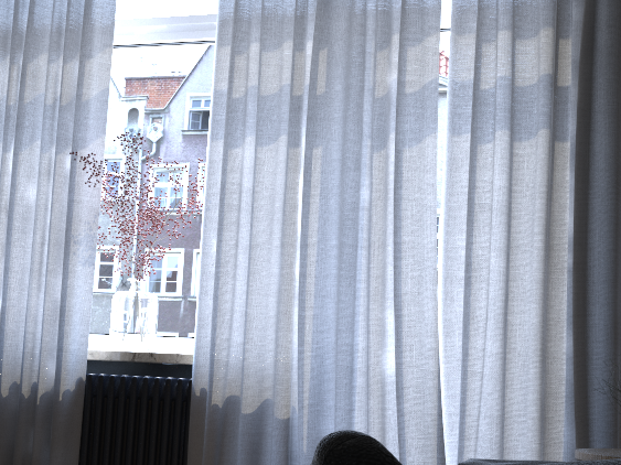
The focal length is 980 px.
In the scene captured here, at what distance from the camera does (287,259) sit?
343 centimetres

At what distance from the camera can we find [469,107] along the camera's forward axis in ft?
11.0

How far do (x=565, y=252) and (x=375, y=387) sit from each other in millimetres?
762

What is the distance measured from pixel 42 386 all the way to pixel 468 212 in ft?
5.55

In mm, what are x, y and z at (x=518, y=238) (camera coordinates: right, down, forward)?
(687, 20, 3198)

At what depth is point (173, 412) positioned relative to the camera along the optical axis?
11.8ft

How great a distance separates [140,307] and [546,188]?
63.5 inches

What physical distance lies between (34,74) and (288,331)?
4.87ft

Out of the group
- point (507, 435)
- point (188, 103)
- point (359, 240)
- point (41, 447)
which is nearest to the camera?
point (507, 435)

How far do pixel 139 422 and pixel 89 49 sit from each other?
1.44m

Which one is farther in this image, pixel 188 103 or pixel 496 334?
pixel 188 103

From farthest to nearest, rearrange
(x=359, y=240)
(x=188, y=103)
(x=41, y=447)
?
(x=188, y=103)
(x=41, y=447)
(x=359, y=240)

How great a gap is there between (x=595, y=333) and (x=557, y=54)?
0.94 m

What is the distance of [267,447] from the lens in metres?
3.38

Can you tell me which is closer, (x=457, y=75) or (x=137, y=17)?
(x=457, y=75)

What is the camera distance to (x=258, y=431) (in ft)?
11.1

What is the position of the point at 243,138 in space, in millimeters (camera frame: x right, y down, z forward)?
(-242, -339, 3585)

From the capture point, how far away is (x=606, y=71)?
3.24 metres

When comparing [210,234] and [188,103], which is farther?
[188,103]

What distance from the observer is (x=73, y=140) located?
3.79 meters

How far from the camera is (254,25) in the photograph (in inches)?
145

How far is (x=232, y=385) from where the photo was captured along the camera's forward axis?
11.4 feet

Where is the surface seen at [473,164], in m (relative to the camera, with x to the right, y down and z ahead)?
(0.55, -0.23, 3.28)
